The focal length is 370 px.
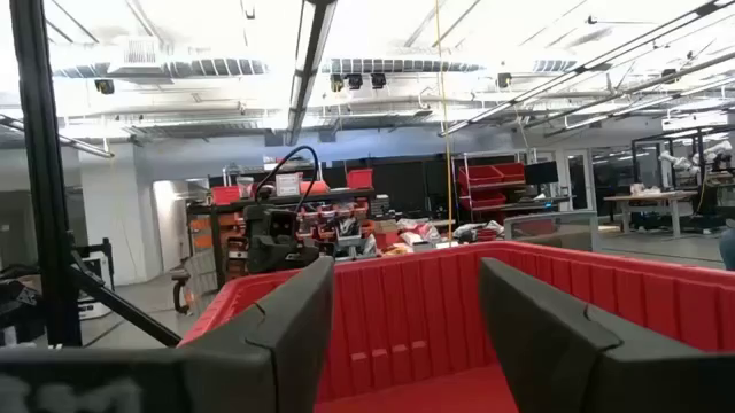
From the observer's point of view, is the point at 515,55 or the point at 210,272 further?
the point at 515,55

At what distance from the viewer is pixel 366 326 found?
532 mm

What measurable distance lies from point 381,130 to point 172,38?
2879mm

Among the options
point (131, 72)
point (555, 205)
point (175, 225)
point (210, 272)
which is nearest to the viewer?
point (210, 272)

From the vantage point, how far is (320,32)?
2503mm

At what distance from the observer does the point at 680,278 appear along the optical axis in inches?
13.40

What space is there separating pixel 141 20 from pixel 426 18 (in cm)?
278.4

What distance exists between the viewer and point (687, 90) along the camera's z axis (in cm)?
549.0

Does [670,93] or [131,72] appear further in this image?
[670,93]

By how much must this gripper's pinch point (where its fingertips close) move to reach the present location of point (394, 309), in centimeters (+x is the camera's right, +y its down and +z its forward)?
(2.7, 12.9, 43.6)

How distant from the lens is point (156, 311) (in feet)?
14.170

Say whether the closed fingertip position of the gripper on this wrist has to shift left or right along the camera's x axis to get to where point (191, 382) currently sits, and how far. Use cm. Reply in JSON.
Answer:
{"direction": "left", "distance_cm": 2.9}

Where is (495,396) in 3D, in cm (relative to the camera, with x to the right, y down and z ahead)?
(16.2, 24.1, 47.3)

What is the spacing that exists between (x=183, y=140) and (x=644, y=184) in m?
7.132

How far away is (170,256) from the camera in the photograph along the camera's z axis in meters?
5.417

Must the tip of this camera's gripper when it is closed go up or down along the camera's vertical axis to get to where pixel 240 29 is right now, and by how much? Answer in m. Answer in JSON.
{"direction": "up", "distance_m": 1.864}

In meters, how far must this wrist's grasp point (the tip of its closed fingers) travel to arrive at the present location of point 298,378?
0.047

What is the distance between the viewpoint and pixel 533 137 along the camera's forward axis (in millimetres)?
5852

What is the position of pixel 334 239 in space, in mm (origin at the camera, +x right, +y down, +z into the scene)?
(-216, 192, 2354)

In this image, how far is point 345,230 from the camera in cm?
234.7

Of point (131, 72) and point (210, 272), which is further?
point (131, 72)

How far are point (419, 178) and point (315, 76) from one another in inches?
95.11

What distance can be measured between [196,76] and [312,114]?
5.376 feet

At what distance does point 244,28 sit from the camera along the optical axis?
377.2cm

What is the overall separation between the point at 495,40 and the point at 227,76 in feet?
10.478

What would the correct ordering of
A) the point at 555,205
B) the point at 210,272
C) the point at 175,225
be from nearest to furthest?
the point at 210,272 → the point at 555,205 → the point at 175,225

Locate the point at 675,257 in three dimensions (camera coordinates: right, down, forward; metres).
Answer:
(3.619, 0.575, 4.335)
